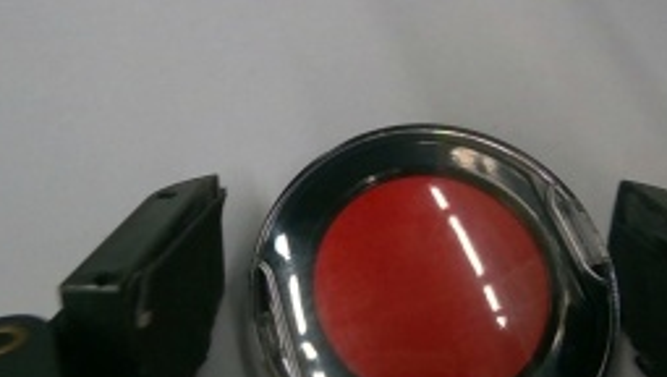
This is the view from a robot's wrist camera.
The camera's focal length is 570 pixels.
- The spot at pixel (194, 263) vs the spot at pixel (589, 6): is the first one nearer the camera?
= yes
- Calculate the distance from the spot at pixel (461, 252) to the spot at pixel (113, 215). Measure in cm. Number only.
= 6.6
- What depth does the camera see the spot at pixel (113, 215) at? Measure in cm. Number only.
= 11.2
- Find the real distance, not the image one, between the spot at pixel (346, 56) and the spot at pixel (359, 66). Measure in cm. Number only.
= 0.4
